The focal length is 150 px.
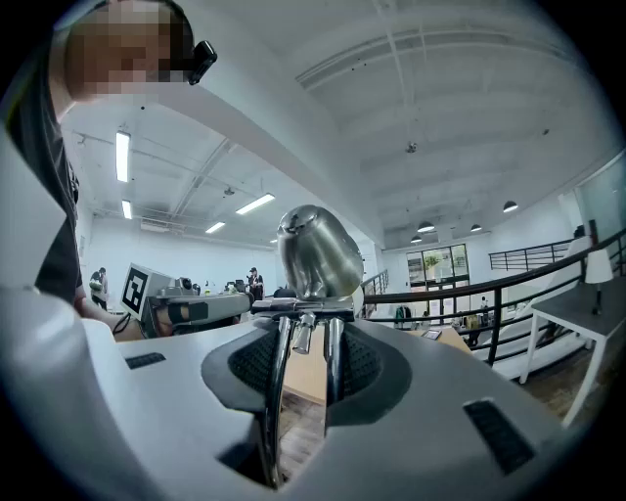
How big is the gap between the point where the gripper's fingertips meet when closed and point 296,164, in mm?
1304

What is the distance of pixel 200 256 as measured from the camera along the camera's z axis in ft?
16.561

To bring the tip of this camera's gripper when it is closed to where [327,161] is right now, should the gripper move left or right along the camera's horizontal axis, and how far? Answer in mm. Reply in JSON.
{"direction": "right", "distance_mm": 201}

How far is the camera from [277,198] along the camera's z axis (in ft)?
15.281

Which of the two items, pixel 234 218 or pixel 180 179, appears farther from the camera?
pixel 234 218

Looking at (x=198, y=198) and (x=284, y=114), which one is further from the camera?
(x=198, y=198)

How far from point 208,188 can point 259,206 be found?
1892 millimetres

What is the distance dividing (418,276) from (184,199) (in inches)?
394.34

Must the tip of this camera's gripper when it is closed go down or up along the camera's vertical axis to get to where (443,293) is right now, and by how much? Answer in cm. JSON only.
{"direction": "down", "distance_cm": 36.3}

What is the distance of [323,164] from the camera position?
150.7cm

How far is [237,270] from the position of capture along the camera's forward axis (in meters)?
6.212

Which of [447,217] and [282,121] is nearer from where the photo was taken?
[282,121]

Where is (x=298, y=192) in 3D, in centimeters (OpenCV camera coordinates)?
(-37.8, -168.0, 441.9)

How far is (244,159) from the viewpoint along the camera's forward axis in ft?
9.025

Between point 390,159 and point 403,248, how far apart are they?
518.1cm

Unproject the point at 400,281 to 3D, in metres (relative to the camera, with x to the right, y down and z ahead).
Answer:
(4.567, 1.785, 6.761)

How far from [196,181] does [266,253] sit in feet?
15.972

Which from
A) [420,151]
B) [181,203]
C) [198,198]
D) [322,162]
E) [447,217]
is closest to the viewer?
[322,162]

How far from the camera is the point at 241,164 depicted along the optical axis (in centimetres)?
288.5

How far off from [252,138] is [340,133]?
7.290ft

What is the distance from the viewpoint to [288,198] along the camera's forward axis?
4713 mm

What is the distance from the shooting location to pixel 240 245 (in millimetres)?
6456

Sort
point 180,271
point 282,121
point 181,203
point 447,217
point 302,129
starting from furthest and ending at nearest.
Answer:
point 447,217
point 180,271
point 181,203
point 302,129
point 282,121

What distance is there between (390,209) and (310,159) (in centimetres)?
551.2

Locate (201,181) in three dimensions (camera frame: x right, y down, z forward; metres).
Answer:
(-2.629, -1.552, 2.888)

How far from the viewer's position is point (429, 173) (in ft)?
10.720

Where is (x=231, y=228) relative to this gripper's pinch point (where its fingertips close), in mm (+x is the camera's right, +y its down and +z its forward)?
(-3583, -860, 6062)
